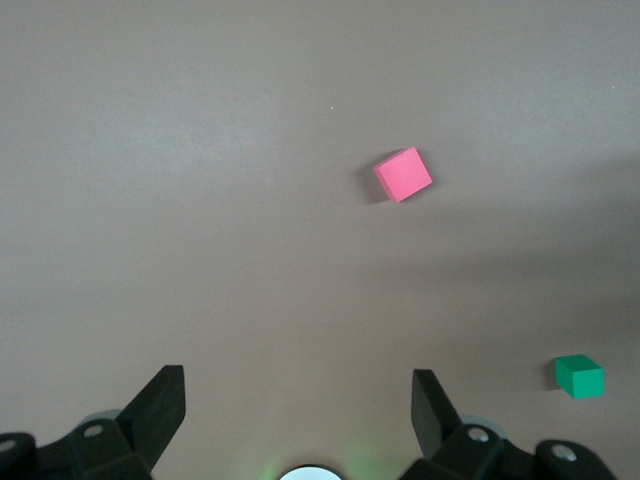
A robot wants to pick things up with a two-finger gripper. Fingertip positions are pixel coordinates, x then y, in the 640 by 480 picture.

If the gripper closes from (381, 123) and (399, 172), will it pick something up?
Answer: No

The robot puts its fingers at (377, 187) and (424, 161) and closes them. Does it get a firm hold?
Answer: Yes

